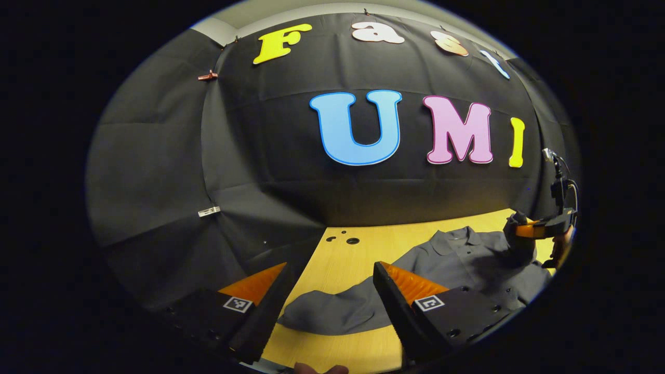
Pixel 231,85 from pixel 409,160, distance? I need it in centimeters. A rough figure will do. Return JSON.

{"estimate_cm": 87}

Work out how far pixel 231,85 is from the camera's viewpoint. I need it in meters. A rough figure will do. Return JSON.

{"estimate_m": 0.51}

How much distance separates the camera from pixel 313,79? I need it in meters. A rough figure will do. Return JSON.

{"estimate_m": 0.49}

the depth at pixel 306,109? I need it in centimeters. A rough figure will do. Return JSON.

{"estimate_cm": 54}

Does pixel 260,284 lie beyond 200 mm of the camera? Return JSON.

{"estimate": false}

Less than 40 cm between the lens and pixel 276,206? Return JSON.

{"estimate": false}

